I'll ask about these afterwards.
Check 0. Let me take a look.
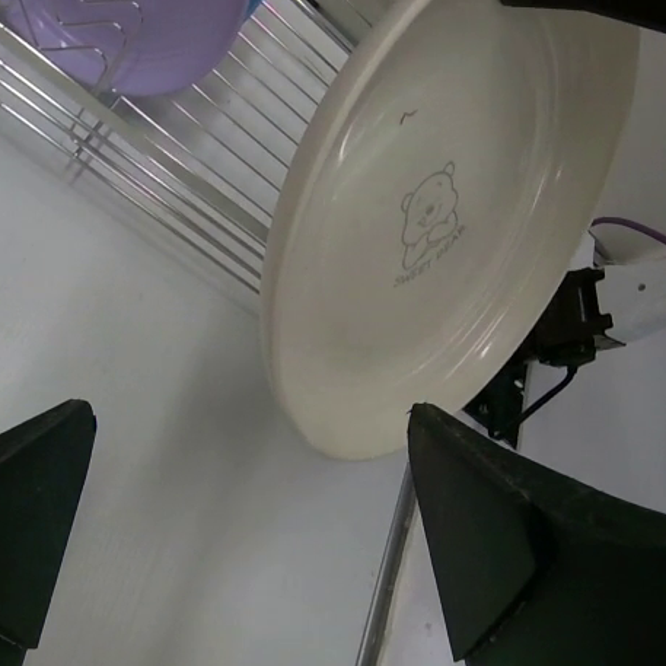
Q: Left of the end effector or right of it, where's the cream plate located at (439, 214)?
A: right
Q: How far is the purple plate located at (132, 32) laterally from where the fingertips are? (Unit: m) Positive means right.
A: -0.094
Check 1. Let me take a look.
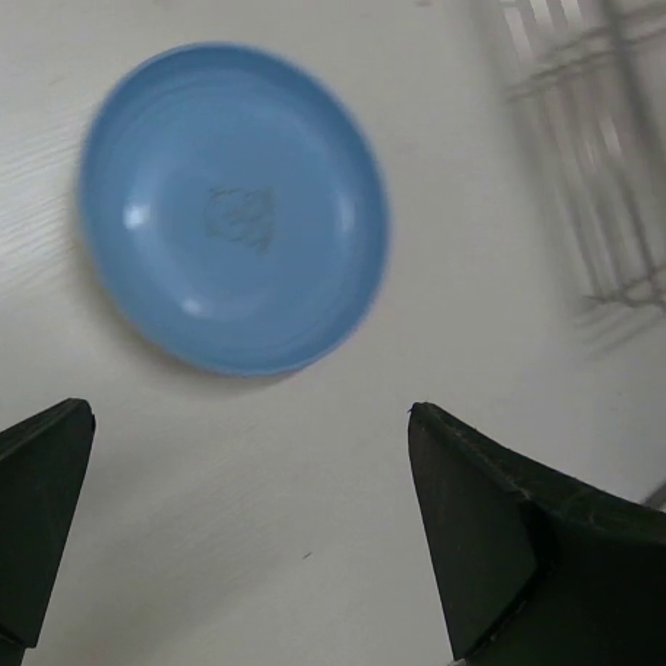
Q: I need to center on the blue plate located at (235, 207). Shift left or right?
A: left
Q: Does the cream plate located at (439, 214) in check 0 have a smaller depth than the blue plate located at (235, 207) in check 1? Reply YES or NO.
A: YES.
